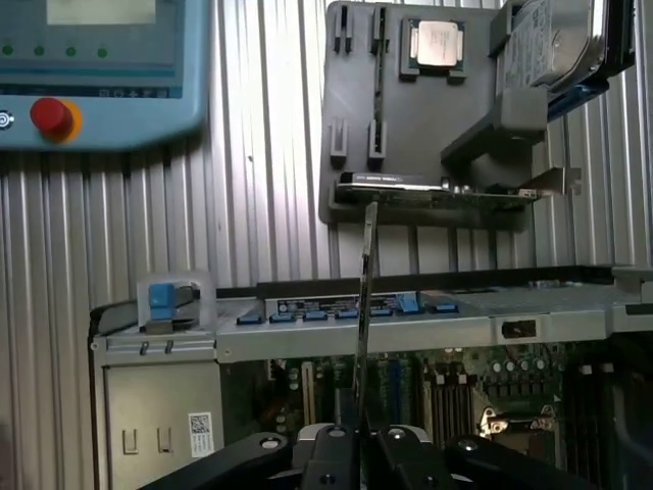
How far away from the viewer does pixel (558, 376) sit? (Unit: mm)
Looks like 381 mm.
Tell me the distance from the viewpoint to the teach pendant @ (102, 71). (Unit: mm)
It's about 362 mm away.
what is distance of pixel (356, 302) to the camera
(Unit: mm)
About 383 mm from the camera.
